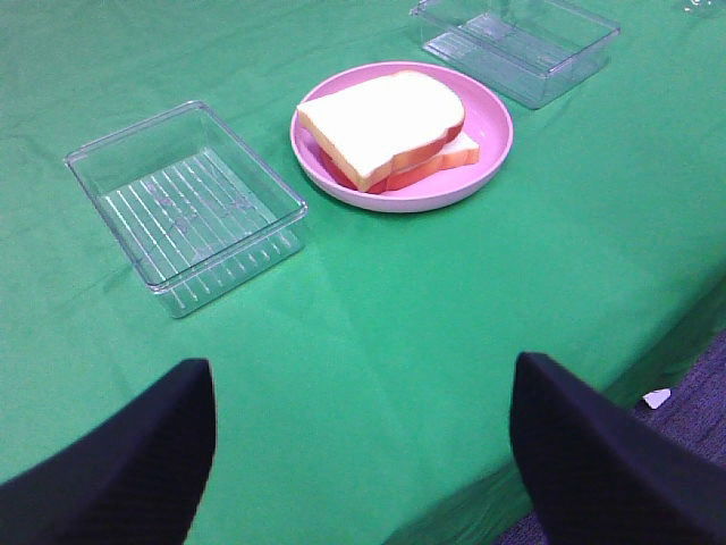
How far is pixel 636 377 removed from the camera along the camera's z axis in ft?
1.467

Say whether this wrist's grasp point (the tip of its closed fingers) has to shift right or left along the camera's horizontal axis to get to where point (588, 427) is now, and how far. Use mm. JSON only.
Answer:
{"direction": "right", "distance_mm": 35}

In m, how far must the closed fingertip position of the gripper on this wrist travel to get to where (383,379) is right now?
0.280

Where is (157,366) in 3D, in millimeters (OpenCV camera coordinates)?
(-147, 85, 406)

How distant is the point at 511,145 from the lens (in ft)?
1.822

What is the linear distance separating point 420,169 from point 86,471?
45.7 centimetres

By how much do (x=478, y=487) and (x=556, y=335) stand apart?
0.124 m

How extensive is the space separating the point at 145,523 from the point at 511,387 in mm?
337

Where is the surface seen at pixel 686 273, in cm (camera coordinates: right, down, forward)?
(26.2, 2.1, 45.4)

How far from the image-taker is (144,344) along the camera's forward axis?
0.418 metres

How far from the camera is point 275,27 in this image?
0.723 m

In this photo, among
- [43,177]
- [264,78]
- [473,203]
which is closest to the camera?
[473,203]

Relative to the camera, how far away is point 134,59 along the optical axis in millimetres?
681

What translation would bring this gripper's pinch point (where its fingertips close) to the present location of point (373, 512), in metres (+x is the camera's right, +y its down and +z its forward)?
(0.008, 0.127, 0.217)

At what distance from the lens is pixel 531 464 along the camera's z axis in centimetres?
11.0

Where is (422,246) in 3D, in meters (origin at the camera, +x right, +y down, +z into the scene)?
(0.052, 0.000, 0.473)

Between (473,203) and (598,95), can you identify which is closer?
(473,203)

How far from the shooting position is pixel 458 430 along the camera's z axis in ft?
1.212

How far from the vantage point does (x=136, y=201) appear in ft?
1.698

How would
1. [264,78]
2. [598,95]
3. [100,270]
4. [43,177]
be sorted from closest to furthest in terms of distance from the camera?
[100,270] → [43,177] → [598,95] → [264,78]

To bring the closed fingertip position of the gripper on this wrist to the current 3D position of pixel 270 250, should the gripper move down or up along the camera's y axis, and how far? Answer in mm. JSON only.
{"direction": "up", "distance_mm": 29}

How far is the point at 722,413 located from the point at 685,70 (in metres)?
0.777

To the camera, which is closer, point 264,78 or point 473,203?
point 473,203

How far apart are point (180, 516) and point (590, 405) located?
0.241 feet

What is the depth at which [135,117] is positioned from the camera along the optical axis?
0.605m

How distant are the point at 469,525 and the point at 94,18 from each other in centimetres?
74.7

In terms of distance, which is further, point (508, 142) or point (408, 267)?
point (508, 142)
